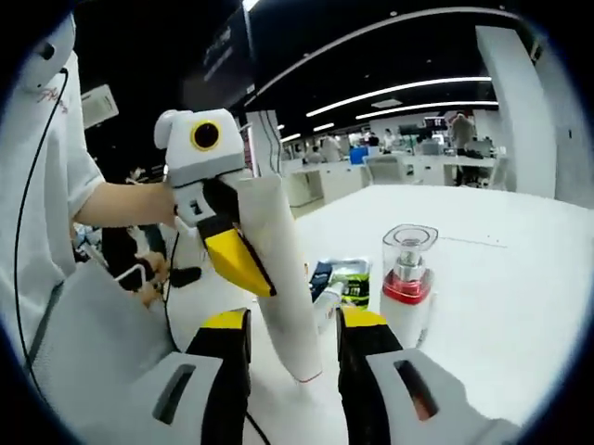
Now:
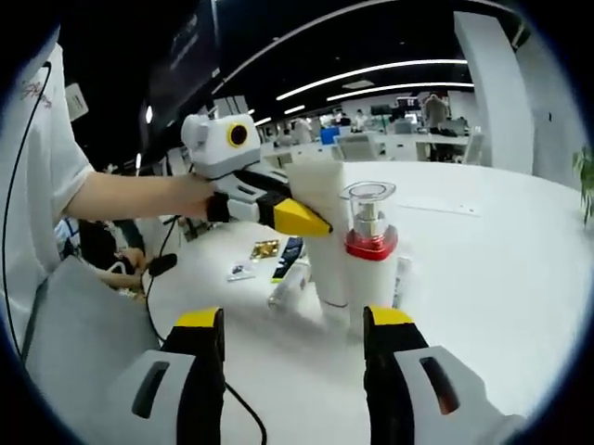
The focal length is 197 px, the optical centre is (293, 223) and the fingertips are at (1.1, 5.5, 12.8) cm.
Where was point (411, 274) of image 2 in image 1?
[436, 307]
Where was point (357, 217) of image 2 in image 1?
[398, 261]
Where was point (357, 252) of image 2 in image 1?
[395, 295]
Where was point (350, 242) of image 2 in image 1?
[388, 285]
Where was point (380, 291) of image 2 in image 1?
[411, 331]
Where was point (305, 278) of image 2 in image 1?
[333, 309]
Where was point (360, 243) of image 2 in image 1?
[398, 287]
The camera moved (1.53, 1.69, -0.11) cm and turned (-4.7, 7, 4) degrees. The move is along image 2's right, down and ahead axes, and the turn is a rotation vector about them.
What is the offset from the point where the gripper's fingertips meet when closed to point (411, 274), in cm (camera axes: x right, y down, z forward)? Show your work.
Same point in image 1: (436, 307)
Lens distortion: too large to triangulate
Depth ≈ 25.2 cm
Right of the camera ≈ 17.9 cm
Down from the camera ≈ 7.7 cm
Offset = (right, down, depth) - fingertips = (17.9, 7.7, 25.2) - (1.1, 5.5, 12.8) = (16.8, 2.2, 12.4) cm
Between the fingers? no
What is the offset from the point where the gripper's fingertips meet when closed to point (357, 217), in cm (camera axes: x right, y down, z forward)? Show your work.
Same point in image 1: (398, 261)
Lens distortion: too large to triangulate
Depth ≈ 14.1 cm
Right of the camera ≈ 4.8 cm
Down from the camera ≈ -0.5 cm
Offset = (right, down, depth) - fingertips = (4.8, -0.5, 14.1) - (1.1, 5.5, 12.8) = (3.7, -6.0, 1.3) cm
Between the fingers? no
